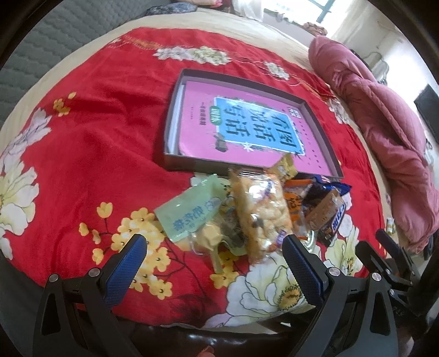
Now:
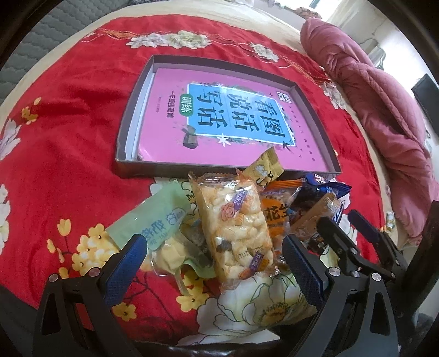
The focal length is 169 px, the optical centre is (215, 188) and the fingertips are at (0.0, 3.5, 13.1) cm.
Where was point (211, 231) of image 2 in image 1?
[248, 211]
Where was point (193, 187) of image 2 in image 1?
[230, 178]
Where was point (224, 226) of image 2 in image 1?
[258, 207]
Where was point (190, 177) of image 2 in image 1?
[230, 170]
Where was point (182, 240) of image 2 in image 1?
[219, 223]
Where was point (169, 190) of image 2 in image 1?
[208, 182]
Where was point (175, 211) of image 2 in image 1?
[213, 199]
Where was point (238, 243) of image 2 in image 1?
[267, 221]
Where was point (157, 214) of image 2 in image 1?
[198, 201]
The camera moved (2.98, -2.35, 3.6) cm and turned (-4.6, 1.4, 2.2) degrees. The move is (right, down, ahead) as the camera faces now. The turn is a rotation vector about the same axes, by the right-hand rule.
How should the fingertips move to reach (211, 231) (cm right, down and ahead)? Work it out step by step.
Match in image 1: (248, 211)
Lens distortion: small
Corrected for the turn = (248, 211) rotated by (4.6, -1.4, -2.2) degrees = (244, 196)
Shift in y = 196 - 231 = -35 px
Pixels from centre = 196 - 188 = 8 px
Depth = (focal length * move down - pixels from centre * move ahead) / shift = (169 * (-2.35) - 8 * 3.6) / (-35) = (-397.15 - 28.8) / (-35) = -425.95 / (-35) = 12.2 cm
Right of the camera = (x - centre x) * depth / focal length = (211 - 215) * 12.2 / 169 = -0.3 cm
Down from the camera = (y - centre y) * depth / focal length = (231 - 188) * 12.2 / 169 = 3.1 cm
From the fingertips = (right, down, depth) - fingertips = (-0.3, 3.1, 12.2) - (0.0, 3.5, 13.1) = (-0.3, -0.4, -0.9) cm
Between the fingers? yes
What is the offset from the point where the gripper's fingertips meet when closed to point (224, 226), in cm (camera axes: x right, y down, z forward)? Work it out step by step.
Match in image 1: (258, 207)
Lens distortion: small
Corrected for the turn = (258, 207) rotated by (4.6, -1.4, -2.2) degrees = (254, 192)
Shift in y = 192 - 226 = -34 px
Pixels from centre = 192 - 188 = 4 px
Depth = (focal length * move down - pixels from centre * move ahead) / shift = (169 * (-2.35) - 4 * 3.6) / (-34) = (-397.15 - 14.4) / (-34) = -411.55 / (-34) = 12.1 cm
Right of the camera = (x - centre x) * depth / focal length = (224 - 215) * 12.1 / 169 = 0.6 cm
Down from the camera = (y - centre y) * depth / focal length = (226 - 188) * 12.1 / 169 = 2.7 cm
From the fingertips = (right, down, depth) - fingertips = (0.6, 2.7, 12.1) - (0.0, 3.5, 13.1) = (0.6, -0.8, -1.0) cm
Between the fingers? yes
